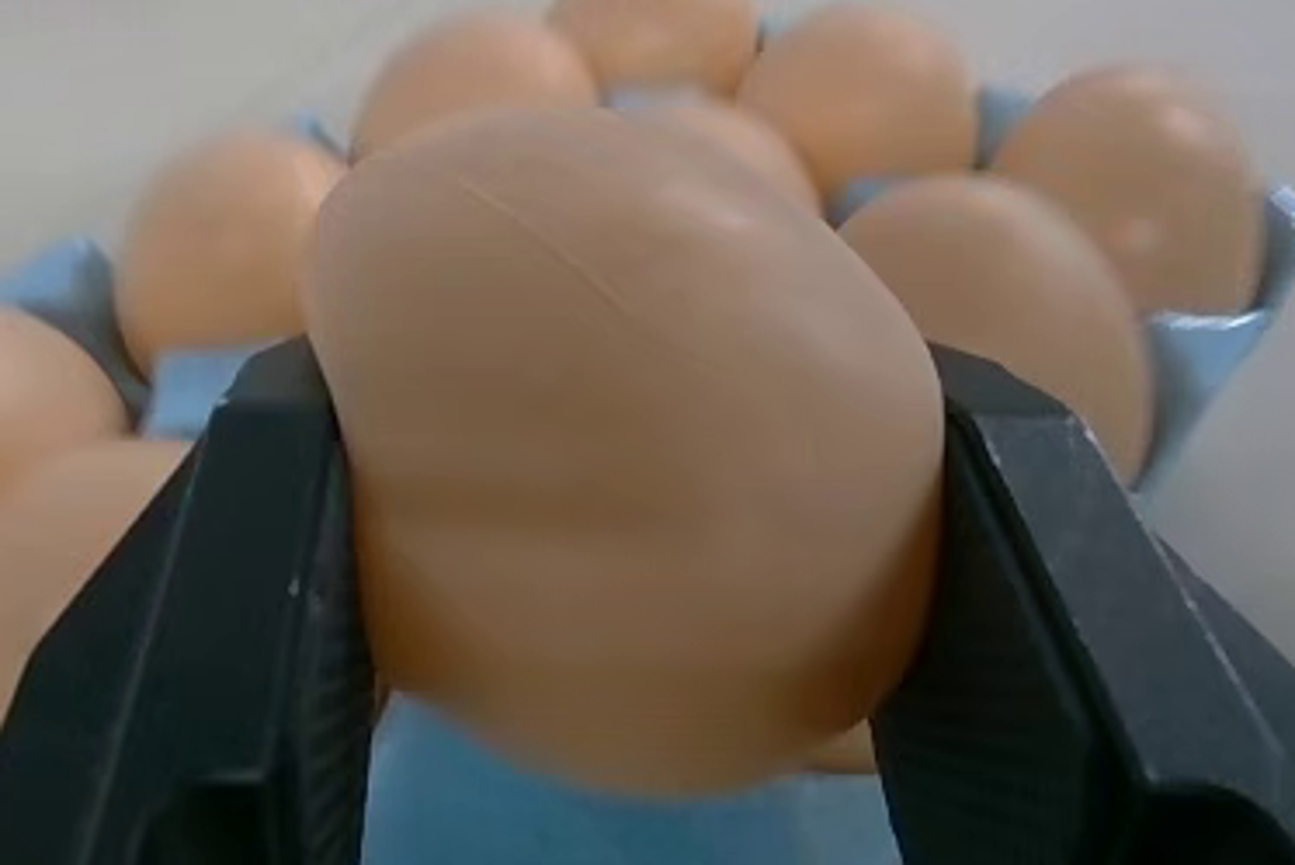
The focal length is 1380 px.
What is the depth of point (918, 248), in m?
0.170
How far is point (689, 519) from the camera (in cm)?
7.2
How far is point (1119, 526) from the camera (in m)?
0.070
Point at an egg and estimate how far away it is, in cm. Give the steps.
Position in the image: (640, 415)
Opposite edges: (577, 111), (706, 790)
Apparent span = √((706 - 577)² + (790 - 111)²) = 691 px
True span ≈ 4.0 cm
Depth = focal length × true span / apparent span = 1380 × 4.0 / 691 = 8.0 cm
